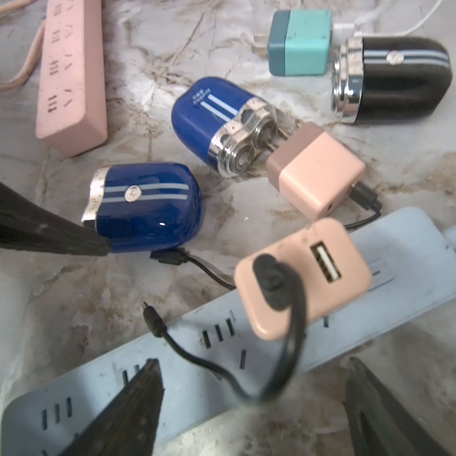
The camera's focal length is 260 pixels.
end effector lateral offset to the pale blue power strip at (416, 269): right 7.3 cm
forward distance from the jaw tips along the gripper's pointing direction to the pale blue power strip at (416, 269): 3.3 cm
